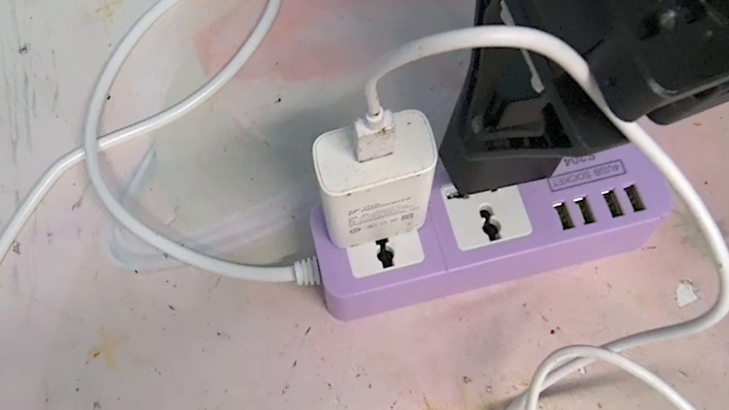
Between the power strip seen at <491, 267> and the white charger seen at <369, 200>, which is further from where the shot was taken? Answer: The power strip
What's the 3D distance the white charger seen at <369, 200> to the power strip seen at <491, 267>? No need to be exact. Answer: 8 cm
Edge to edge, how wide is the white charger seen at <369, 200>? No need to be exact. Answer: 4 cm
